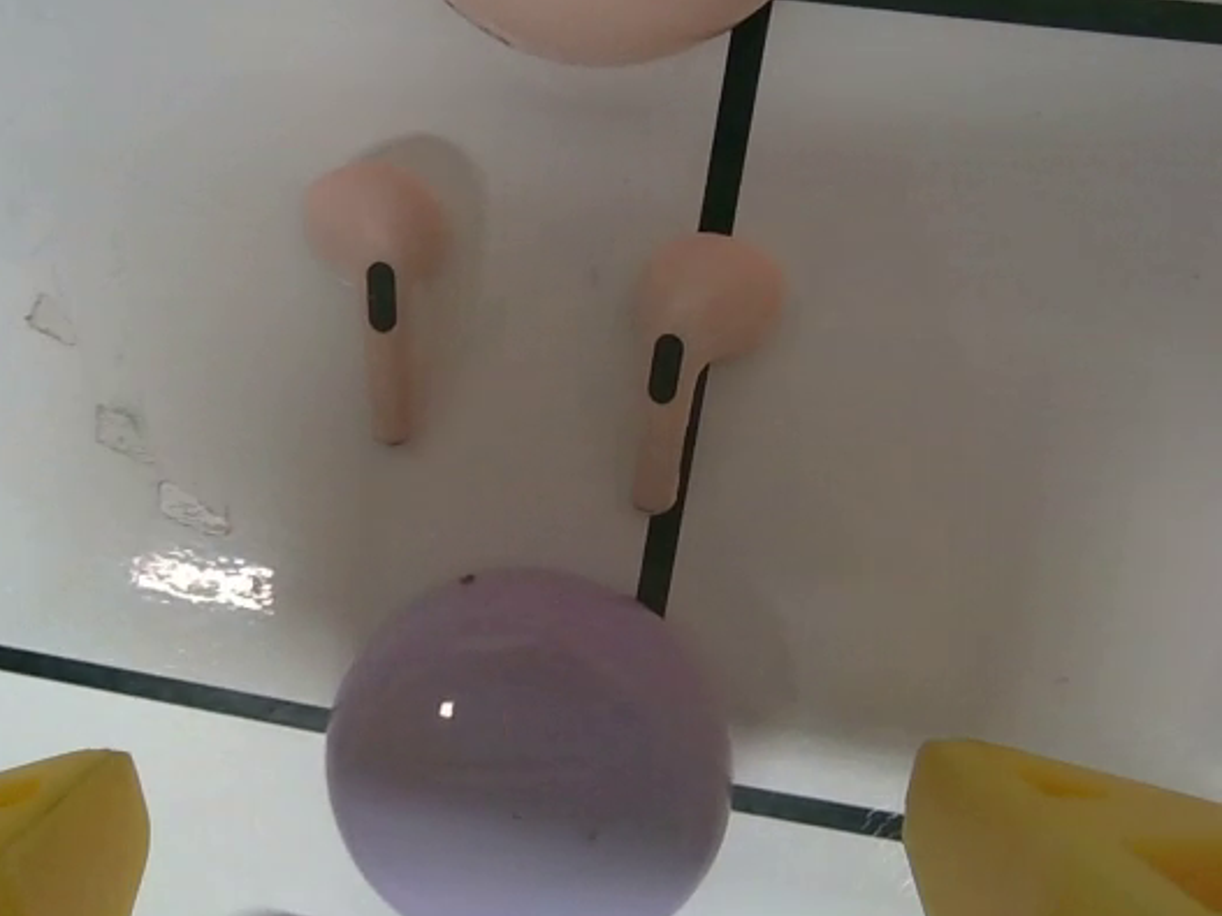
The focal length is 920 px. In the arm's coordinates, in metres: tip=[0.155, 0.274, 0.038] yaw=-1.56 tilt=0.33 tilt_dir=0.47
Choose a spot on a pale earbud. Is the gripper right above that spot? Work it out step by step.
Pale earbud: at (713, 288)
Where the gripper would land: (538, 731)
Offset right in the picture ~ 0.020 m
Offset up in the picture ~ 0.050 m
Picture right, in the arm's axes = (cos(yaw), sin(yaw)) = (cos(-1.56), sin(-1.56)) = (0.011, -1.000)
Picture up, in the arm's axes = (-sin(yaw), cos(yaw)) = (1.000, 0.011)
Move = offset right * picture right + offset up * picture up = 0.020 * (0.011, -1.000) + 0.050 * (1.000, 0.011) = (0.050, -0.019) m
Target = tip + move = (0.155, 0.274) + (0.050, -0.019) = (0.205, 0.255) m
Length of the move = sqrt(0.050**2 + (-0.019)**2) = 0.053 m
Lined up (within 0.02 m)? 0.053 >= 0.02, so no
